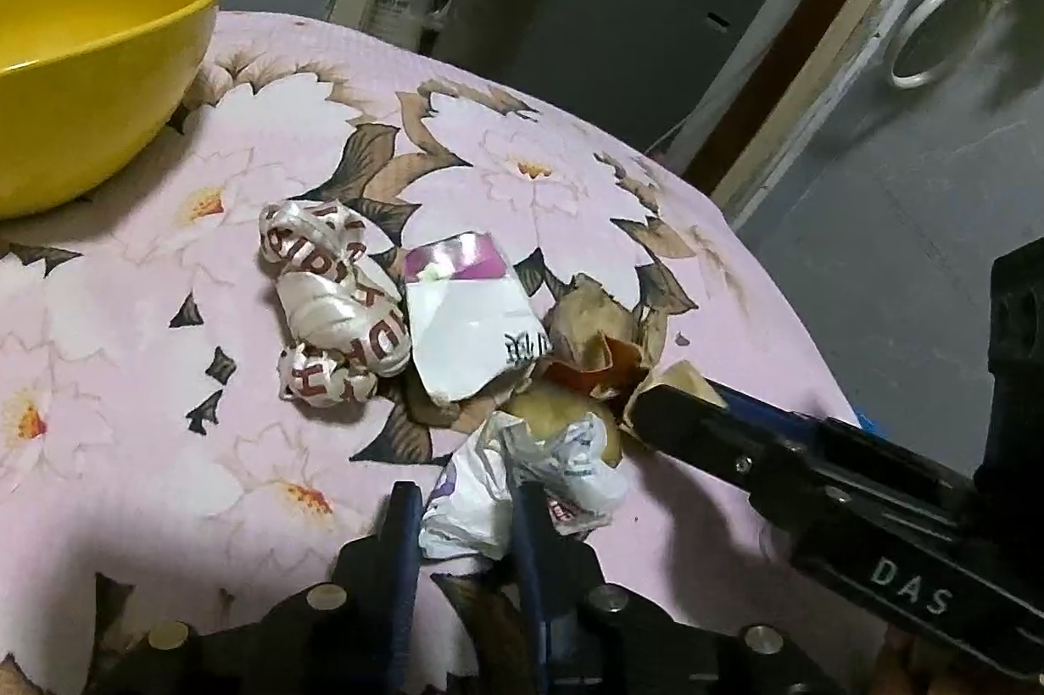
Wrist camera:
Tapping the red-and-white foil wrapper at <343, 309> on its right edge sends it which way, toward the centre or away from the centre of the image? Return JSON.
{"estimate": "away from the centre"}
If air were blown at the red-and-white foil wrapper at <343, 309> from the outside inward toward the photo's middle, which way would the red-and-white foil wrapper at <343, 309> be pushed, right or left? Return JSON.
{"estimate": "right"}
